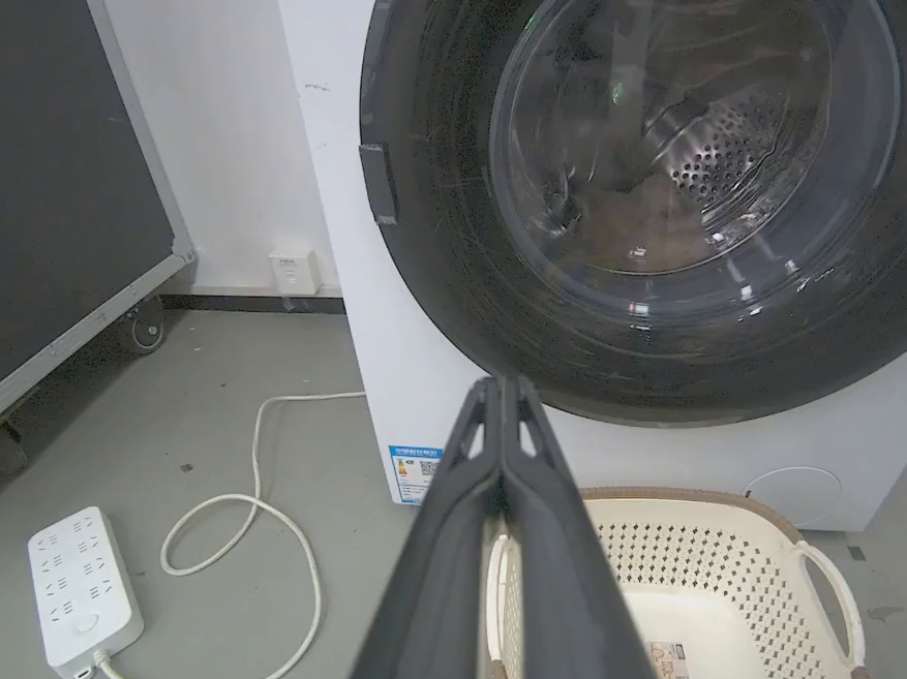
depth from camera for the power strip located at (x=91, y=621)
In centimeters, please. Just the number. 57
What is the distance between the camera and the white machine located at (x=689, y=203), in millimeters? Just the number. 452
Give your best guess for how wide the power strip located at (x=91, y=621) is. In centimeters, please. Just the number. 11
